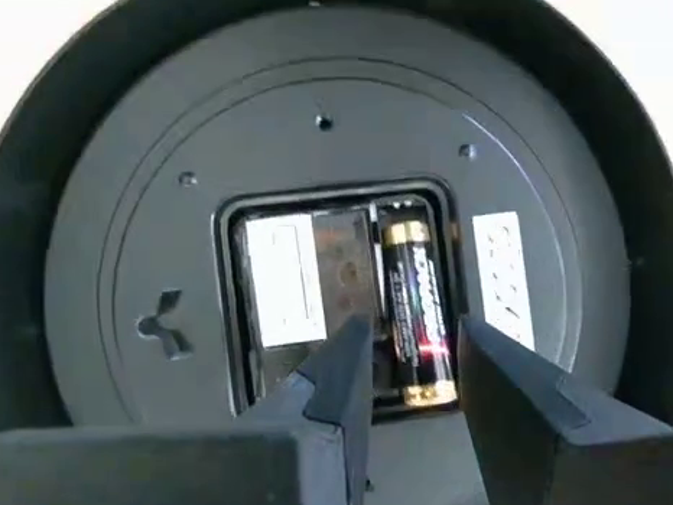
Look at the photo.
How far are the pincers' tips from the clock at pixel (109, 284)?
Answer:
9.4 cm.
